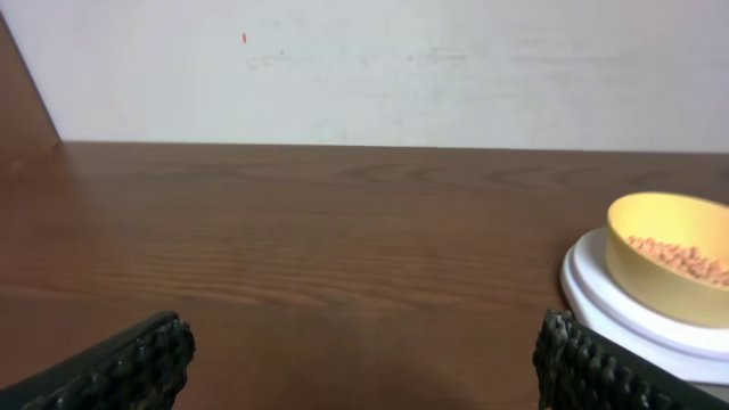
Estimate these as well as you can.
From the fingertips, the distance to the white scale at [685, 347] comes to 26.8 cm.
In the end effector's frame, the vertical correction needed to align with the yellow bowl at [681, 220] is 7.5 cm down.
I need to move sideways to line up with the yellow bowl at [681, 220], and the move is 26.6 cm right.
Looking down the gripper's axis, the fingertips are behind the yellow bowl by 20.2 cm.
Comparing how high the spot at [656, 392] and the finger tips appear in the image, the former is lower.
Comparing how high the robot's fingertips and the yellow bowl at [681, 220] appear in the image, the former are lower.
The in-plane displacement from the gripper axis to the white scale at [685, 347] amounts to 21.3 cm right and 12.1 cm down.
